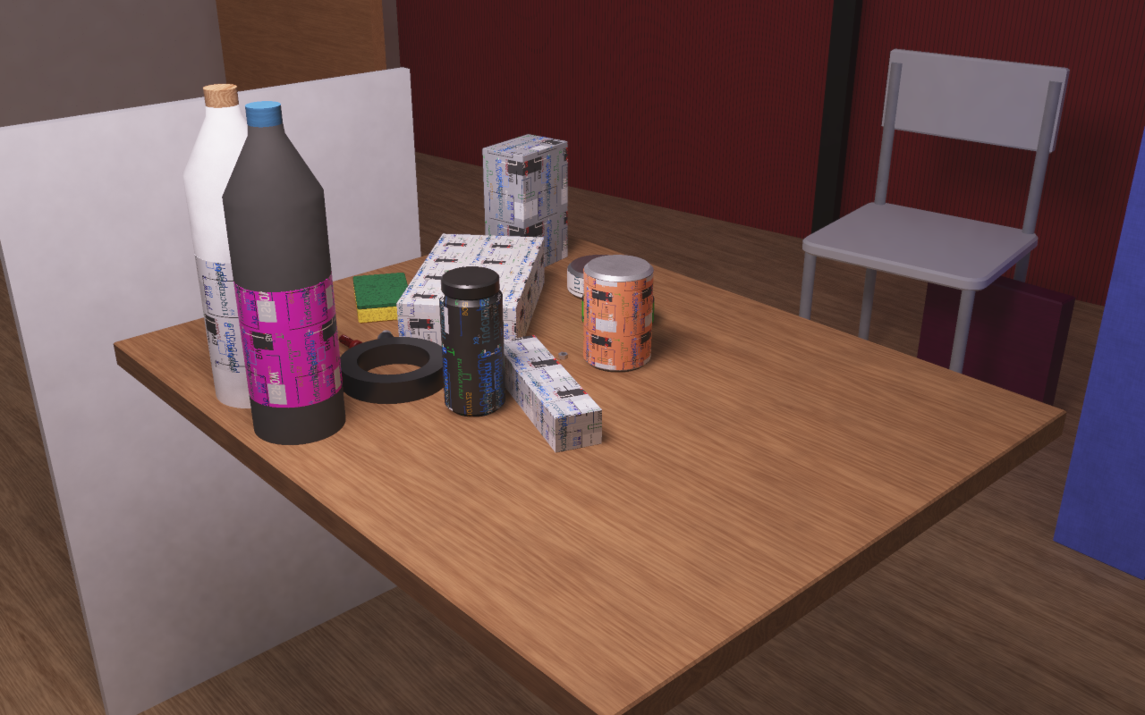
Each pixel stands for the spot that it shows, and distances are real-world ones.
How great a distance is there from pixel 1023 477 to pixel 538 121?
2.727 meters

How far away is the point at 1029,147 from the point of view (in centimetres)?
259.7

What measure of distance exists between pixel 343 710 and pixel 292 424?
973mm

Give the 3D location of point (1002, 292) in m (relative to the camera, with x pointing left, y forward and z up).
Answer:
(-1.030, 2.647, 0.155)

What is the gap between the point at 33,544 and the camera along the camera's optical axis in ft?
7.462

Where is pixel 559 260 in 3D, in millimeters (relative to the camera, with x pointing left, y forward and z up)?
(18, 1502, 132)

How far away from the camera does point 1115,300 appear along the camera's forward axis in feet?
6.717

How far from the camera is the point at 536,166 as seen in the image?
1406mm

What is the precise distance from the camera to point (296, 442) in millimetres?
1041

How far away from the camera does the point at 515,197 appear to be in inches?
55.43

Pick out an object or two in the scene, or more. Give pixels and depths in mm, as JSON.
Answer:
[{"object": "sponge", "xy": [378, 296], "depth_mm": 1319}, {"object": "bottle", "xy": [284, 286], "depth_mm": 975}]

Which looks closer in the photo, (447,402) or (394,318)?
(447,402)

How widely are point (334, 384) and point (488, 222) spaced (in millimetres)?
467

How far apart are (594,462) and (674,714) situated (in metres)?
0.971

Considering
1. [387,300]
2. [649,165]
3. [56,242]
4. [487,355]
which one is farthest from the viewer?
[649,165]

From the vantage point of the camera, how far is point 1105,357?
2092 millimetres

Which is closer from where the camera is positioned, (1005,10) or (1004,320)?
(1004,320)

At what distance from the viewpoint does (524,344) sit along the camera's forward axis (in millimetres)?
1161
